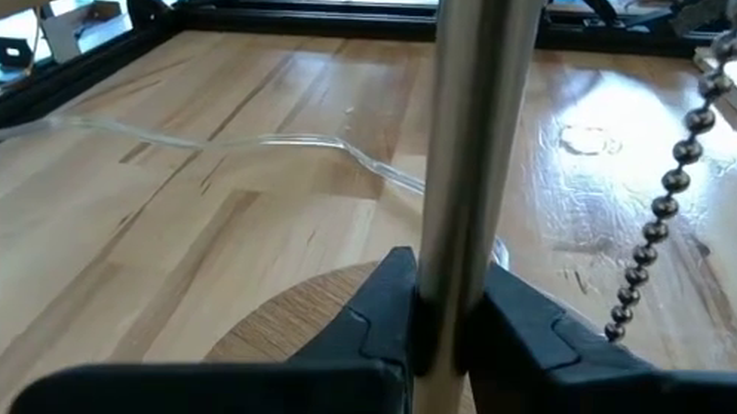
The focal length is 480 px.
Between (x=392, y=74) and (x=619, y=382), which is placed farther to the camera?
(x=392, y=74)

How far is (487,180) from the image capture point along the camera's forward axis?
6.6 centimetres

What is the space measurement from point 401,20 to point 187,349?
1.320 feet

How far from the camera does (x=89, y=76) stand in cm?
42.4

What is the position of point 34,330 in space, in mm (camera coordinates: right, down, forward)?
(-142, 52, 208)

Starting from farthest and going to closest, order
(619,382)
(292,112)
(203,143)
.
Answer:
(292,112) → (203,143) → (619,382)

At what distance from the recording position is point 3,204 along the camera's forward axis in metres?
0.281

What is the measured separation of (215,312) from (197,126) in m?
0.183

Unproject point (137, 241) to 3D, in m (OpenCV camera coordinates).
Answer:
(-0.120, 0.018, 0.252)

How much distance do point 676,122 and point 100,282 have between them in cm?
38.5

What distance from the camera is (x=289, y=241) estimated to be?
0.251m

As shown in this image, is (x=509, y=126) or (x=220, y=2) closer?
(x=509, y=126)

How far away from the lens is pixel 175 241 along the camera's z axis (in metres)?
0.252

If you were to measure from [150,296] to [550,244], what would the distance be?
19.6 centimetres

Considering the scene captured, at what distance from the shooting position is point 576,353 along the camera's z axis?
0.061 metres

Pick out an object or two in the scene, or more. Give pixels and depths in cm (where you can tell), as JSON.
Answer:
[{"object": "bead chain", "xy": [668, 186]}, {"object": "metal stem", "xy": [475, 126], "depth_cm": 6.2}]

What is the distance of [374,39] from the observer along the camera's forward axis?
1.636 feet

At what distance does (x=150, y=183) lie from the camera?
295 mm
